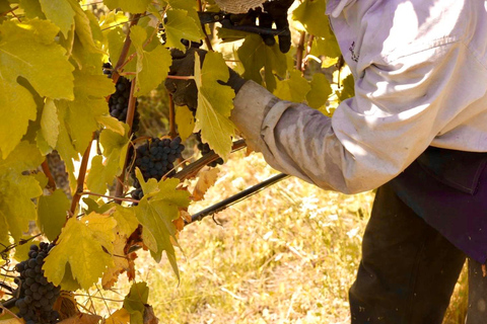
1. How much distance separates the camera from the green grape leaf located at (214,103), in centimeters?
172.0 centimeters.
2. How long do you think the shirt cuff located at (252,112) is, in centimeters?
Around 11.9 centimeters long.
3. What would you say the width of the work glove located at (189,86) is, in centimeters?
It measures about 10.6 centimeters.
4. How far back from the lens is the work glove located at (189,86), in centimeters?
Somewhere near 180.5 centimeters.
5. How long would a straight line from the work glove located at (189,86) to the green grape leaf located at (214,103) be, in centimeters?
My estimate is 10.4 centimeters.
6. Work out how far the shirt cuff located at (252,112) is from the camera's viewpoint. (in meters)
Looks like 1.810 meters.
